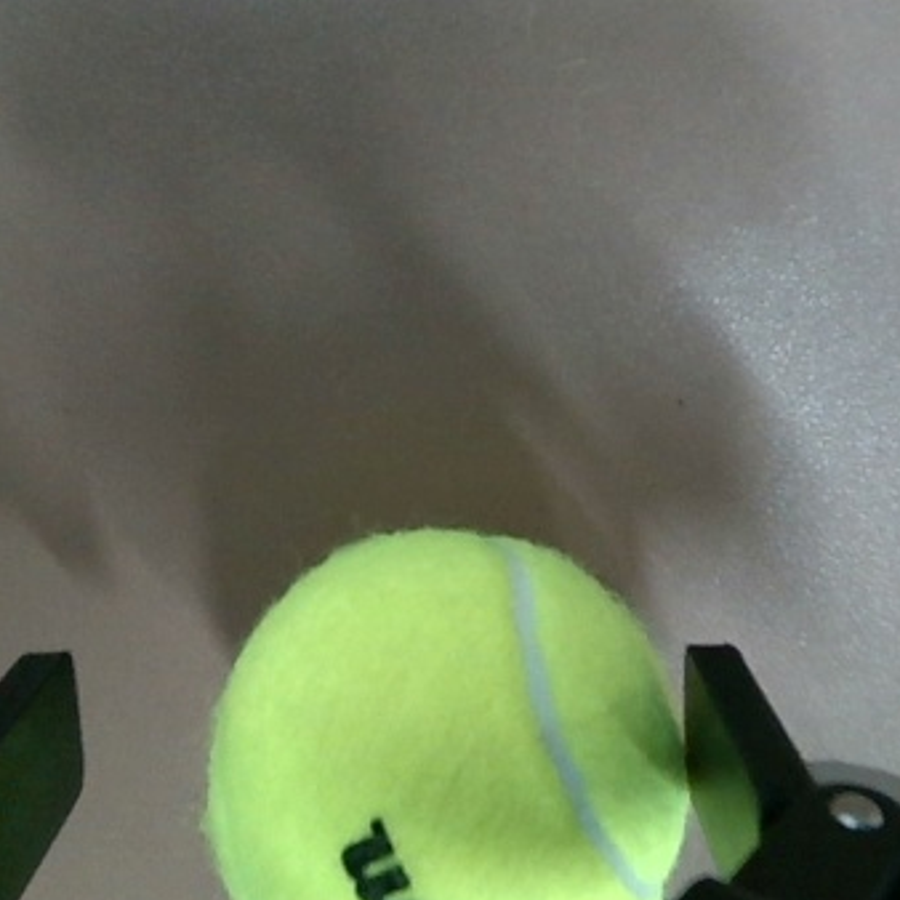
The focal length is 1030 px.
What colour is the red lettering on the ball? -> The lettering on the ball is not red; it is black.
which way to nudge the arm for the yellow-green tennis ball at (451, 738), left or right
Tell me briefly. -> Right for the yellow-green tennis ball at (451, 738).
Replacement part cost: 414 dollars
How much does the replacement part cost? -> The replacement part costs 414 dollars.
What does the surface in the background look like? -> It is a plain, greyish, slightly shiny surface with soft shadows across it.
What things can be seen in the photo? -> A fuzzy ball with a curved seam and the dark jaws of a gripper are in view.
